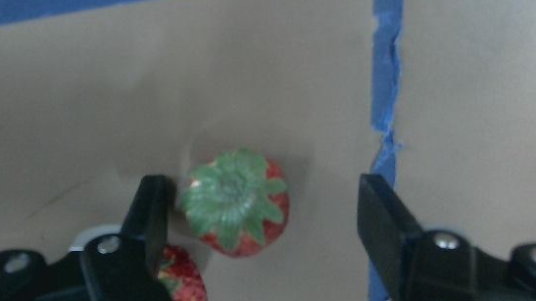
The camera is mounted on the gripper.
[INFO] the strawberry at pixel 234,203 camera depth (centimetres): 12.6
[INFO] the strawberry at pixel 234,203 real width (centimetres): 2.9
